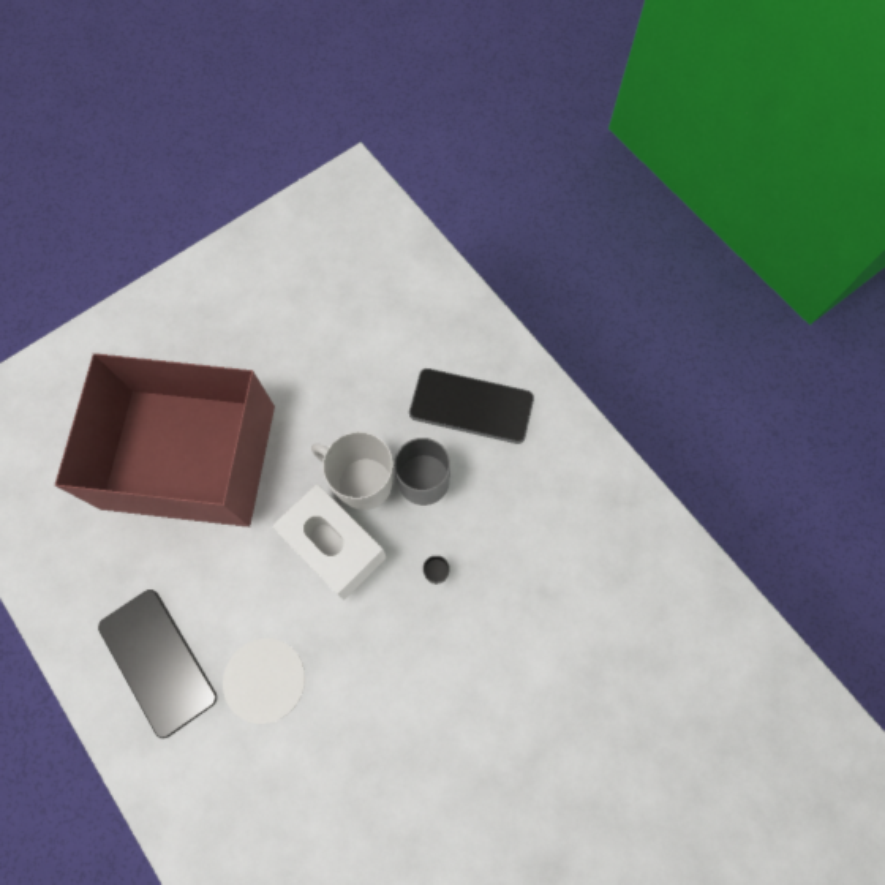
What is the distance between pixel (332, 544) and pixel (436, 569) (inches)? 5
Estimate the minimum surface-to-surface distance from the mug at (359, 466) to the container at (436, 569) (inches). 3
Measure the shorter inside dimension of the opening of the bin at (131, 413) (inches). 6
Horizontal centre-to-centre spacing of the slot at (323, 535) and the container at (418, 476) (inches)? 5
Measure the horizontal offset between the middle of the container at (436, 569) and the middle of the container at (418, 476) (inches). 4
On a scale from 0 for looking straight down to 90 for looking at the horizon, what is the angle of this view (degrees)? 18
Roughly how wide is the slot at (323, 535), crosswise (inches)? 1
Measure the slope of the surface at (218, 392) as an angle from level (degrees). 90
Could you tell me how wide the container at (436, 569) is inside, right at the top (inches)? 1
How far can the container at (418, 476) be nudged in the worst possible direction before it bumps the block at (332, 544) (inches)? 3
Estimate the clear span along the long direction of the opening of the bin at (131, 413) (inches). 7
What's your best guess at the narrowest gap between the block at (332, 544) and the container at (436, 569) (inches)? 2
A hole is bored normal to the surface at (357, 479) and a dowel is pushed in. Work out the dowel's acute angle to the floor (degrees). 90
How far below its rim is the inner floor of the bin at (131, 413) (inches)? 4
